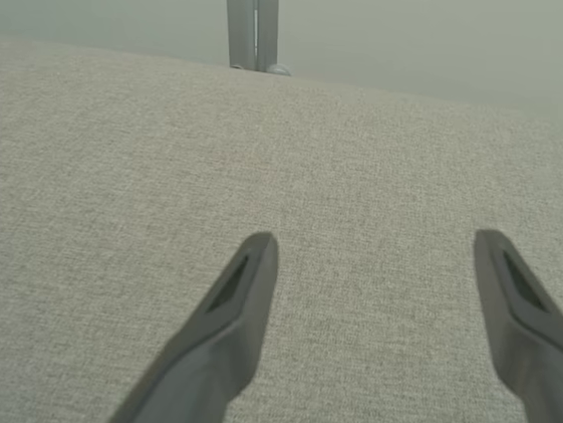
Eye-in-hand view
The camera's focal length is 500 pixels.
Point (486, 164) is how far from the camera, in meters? That's 0.328 meters.
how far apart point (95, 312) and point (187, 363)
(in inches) About 6.3 inches, straight-line.
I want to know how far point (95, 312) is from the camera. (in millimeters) Around 225 millimeters.
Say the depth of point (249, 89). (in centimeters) Around 38.6 centimeters.
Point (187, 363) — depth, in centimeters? Close to 7.9 centimeters.
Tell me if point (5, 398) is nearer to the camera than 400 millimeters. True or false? True.
